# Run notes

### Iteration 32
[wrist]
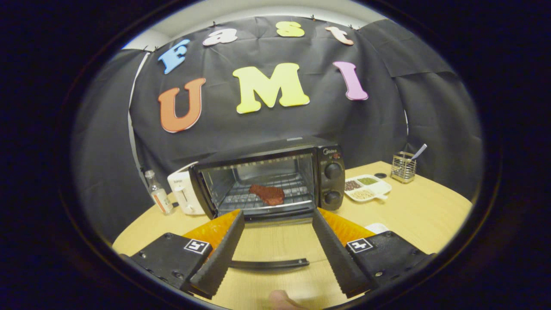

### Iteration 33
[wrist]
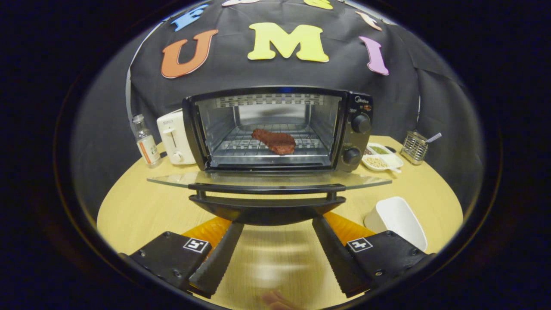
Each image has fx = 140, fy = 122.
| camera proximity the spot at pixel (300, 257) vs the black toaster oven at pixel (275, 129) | spot at pixel (300, 257) |
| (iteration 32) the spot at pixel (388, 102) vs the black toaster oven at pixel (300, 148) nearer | black toaster oven at pixel (300, 148) |
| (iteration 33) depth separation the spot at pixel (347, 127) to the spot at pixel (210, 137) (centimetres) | 4.4 |
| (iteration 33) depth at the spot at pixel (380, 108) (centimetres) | 55.4 |
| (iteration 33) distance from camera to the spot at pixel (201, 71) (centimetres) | 40.8 |
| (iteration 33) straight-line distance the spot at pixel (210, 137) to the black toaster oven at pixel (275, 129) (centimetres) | 20.9 |
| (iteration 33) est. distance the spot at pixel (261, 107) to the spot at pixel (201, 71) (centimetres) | 36.6 |
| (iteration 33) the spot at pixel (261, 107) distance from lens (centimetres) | 42.7 |
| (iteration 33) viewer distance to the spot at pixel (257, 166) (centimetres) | 26.8 |
